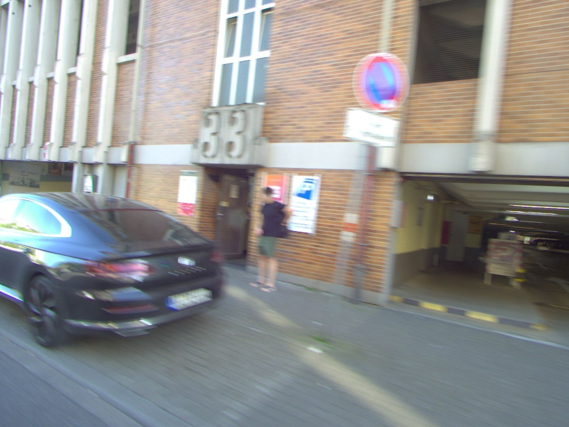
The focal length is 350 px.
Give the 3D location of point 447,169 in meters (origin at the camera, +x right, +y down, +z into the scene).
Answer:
(2.49, -0.65, 5.43)

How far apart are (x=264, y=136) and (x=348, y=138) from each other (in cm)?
356

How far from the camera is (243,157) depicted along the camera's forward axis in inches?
278

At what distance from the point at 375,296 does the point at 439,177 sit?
214 cm

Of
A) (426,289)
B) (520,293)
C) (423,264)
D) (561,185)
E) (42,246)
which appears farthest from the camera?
(423,264)

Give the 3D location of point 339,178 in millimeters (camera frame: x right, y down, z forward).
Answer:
(961, -600, 6222)

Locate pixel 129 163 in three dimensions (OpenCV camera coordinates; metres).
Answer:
(-3.96, -1.24, 8.92)

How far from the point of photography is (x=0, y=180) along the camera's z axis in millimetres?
14264

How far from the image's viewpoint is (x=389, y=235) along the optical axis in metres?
5.76

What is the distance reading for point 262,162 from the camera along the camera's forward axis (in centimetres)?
691

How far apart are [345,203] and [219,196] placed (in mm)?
3269

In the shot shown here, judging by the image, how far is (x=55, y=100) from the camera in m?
11.1

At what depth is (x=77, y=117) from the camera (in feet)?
34.2

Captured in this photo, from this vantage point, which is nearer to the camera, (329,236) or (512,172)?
(512,172)

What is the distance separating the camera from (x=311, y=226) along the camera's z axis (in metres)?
6.43

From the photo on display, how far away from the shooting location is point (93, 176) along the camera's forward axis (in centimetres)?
1018

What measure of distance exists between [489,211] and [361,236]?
33.6ft

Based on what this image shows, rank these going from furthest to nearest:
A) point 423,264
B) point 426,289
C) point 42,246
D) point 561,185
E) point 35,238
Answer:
point 423,264
point 426,289
point 561,185
point 35,238
point 42,246

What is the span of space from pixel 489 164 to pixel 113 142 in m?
9.23

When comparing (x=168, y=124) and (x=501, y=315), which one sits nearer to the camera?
(x=501, y=315)

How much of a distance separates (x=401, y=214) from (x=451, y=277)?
4872 mm

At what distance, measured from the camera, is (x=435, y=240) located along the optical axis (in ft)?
39.5

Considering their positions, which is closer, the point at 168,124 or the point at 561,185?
the point at 561,185
